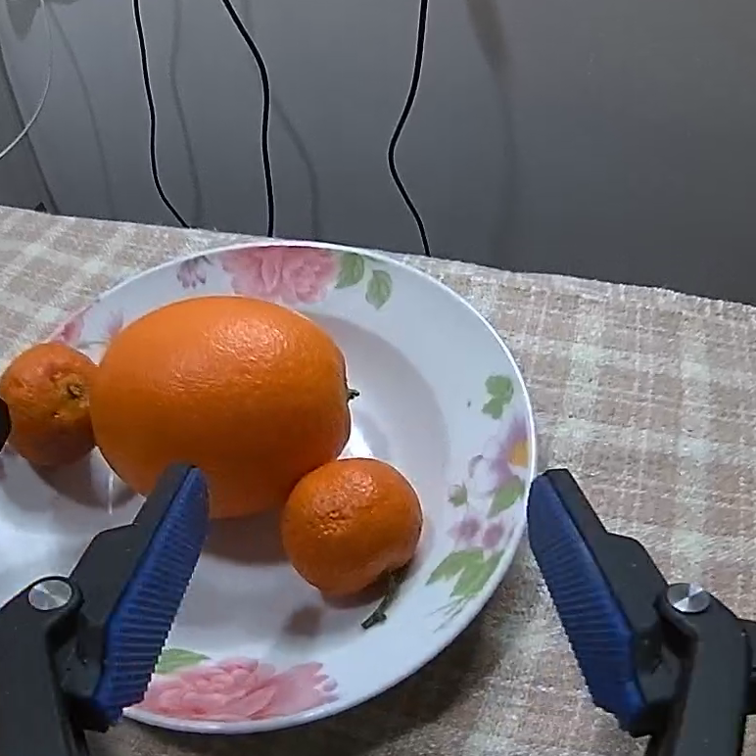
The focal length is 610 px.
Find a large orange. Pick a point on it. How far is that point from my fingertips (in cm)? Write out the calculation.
Where the fingertips would meet: at (368, 490), depth ≈ 12.9 cm
Large orange: at (235, 387), depth ≈ 14.6 cm
Forward = object depth - fingertip depth = 14.6 - 12.9 = 1.7 cm
Right of the fingertips ≈ -3.3 cm
Down from the fingertips ≈ -2.1 cm
Total distance = √(forward² + right² + down²) = √(1.7² + (-3.3)² + (-2.1)²) = 4.3 cm
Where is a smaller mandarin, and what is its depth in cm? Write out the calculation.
Location: (354, 519)
Edges: (288, 557), (413, 488)
Size in pixels = √((413 - 288)² + (557 - 488)²) = 143 px
Real size ≈ 3.6 cm
Depth = focal length · real size / size in pixels = 610 · 3.6 / 143 = 15.4 cm
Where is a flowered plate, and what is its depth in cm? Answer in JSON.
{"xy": [257, 652], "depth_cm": 13.7}
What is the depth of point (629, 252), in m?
0.430
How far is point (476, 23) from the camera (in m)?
0.356
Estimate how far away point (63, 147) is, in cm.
55.4
